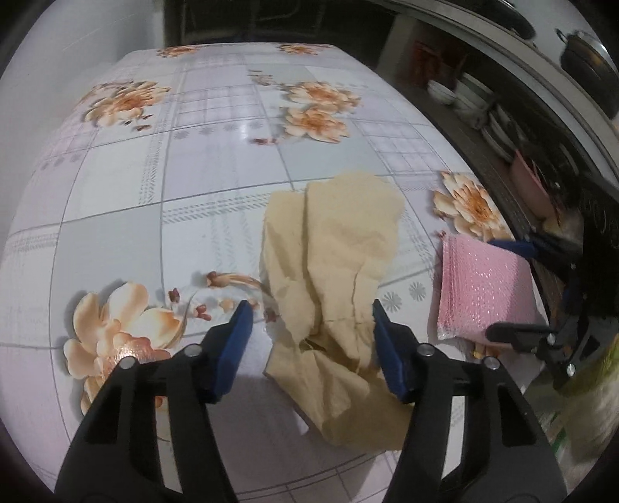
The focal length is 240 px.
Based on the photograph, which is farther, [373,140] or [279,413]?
[373,140]

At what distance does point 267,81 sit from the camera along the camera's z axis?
0.27m

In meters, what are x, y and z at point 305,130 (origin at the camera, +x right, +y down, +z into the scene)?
(-0.005, -0.116, 0.219)

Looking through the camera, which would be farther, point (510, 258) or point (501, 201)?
point (501, 201)

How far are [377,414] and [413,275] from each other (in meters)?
0.10

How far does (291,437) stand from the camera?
0.10m

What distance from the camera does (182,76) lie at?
0.25m

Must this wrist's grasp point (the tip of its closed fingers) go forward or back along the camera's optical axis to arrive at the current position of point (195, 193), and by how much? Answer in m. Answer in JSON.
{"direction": "forward", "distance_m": 0.026}

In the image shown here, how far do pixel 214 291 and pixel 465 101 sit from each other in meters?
1.04

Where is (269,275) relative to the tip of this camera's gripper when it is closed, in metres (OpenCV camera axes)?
(-0.023, -0.019, 0.000)

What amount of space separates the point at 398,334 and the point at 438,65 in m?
1.18

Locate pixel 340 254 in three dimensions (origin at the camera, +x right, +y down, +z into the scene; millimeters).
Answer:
(16, 4, 129)

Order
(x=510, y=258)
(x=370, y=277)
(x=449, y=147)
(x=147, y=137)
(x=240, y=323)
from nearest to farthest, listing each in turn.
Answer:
(x=240, y=323), (x=370, y=277), (x=510, y=258), (x=147, y=137), (x=449, y=147)

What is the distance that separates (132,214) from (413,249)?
0.21 metres

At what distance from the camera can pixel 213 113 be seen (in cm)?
20.9

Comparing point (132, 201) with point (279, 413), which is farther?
point (132, 201)

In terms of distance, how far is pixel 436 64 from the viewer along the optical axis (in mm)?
709

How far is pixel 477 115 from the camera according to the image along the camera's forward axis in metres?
0.63

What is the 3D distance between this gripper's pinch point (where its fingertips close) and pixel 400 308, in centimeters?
6.2

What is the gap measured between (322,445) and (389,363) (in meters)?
0.07

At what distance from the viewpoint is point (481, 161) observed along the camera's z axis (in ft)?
1.94

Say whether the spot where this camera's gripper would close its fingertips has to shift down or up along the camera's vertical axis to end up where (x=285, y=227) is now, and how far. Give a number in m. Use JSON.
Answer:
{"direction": "up", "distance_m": 0.046}

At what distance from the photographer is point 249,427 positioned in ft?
0.31

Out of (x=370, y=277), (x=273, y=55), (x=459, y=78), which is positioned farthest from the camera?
(x=459, y=78)

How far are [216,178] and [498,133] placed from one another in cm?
90.9

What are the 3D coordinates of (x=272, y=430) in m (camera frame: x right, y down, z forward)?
(-0.020, 0.096, 0.096)

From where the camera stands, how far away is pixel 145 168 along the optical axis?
15.7cm
